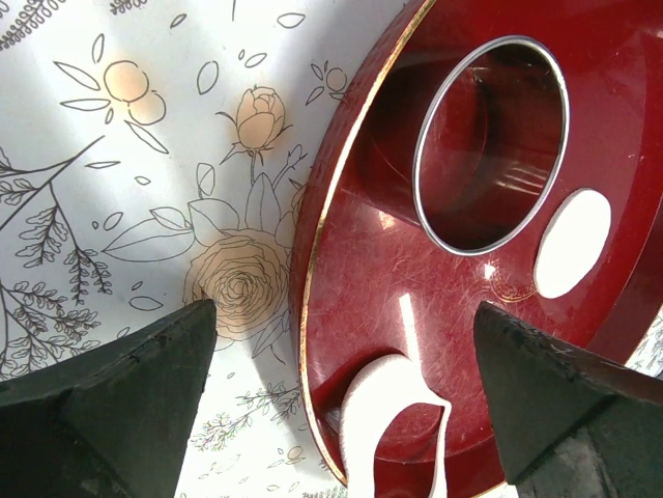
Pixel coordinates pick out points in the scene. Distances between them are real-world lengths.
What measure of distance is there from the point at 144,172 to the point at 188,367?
56 millimetres

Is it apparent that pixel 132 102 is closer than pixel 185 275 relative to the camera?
Yes

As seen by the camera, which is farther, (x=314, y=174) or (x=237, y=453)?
(x=237, y=453)

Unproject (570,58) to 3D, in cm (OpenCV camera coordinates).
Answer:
(10.8, -8.6, 19.6)

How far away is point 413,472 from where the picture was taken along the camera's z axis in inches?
9.48

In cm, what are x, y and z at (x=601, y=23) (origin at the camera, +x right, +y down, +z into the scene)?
(12.3, -10.3, 19.8)

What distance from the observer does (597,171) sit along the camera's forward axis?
24.1 centimetres

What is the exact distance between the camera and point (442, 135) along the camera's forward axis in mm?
169

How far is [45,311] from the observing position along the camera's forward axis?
0.127m

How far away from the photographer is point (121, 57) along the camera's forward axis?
115 mm

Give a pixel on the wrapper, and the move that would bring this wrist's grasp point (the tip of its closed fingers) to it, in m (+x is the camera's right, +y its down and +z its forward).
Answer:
[573,242], offset (0.134, -0.024, 0.098)

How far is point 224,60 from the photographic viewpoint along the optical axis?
0.419ft

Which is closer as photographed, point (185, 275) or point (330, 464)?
point (185, 275)

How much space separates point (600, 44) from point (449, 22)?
0.325 ft

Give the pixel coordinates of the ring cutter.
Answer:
(490,145)

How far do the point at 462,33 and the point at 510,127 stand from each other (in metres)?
0.039

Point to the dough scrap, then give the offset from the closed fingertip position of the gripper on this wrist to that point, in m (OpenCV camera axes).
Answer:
(392, 415), offset (0.026, 0.058, 0.058)

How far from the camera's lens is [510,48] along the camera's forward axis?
13.6 cm

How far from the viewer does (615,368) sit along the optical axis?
86mm

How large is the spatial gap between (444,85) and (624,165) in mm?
188
